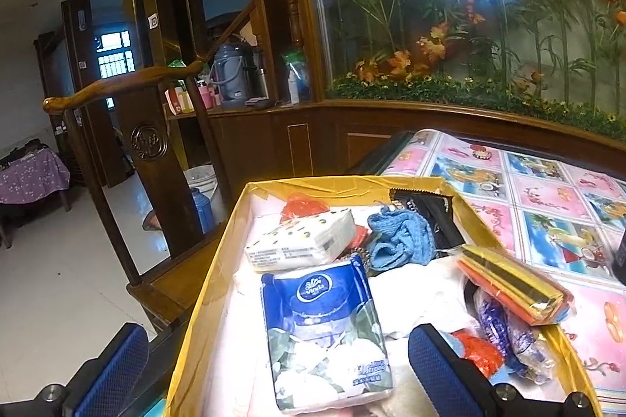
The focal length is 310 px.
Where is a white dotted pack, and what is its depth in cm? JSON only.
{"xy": [300, 243], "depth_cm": 20.1}
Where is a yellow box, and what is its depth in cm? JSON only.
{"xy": [199, 313], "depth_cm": 18.9}
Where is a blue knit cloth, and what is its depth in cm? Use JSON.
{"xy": [400, 235], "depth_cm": 22.3}
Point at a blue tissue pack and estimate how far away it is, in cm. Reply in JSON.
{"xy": [325, 333], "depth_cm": 14.0}
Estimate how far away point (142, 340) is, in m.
0.099
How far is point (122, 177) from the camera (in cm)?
334.5
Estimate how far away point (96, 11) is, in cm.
265.2
